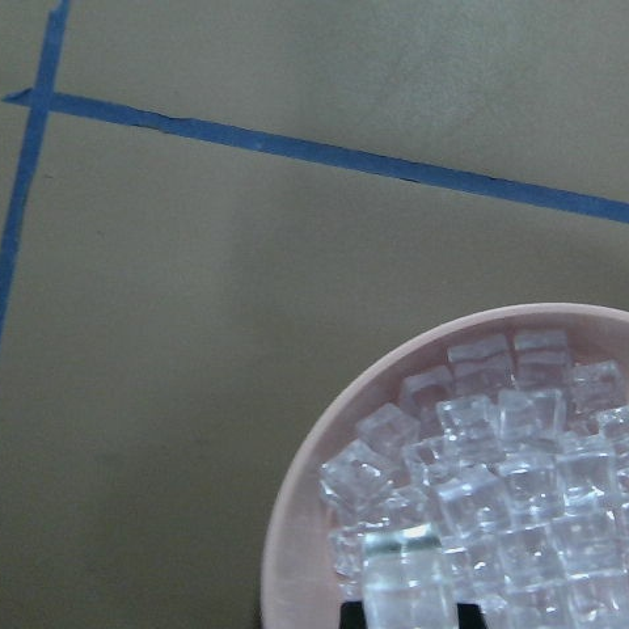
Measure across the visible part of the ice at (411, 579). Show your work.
Real size ≈ 2.3 cm
Opposite edges: (362, 584), (451, 575)
Size in pixels = sqrt((451 - 362)^2 + (584 - 575)^2) = 89 px
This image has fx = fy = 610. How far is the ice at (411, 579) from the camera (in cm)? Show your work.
Distance from the camera = focal length * real size / size in pixels = 610 * 2.3 / 89 = 15.8 cm
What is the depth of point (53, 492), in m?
0.31
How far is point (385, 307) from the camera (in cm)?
30.8
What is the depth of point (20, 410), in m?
0.31
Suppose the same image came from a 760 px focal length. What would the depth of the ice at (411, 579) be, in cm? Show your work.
Distance from the camera = focal length * real size / size in pixels = 760 * 2.3 / 89 = 19.6 cm
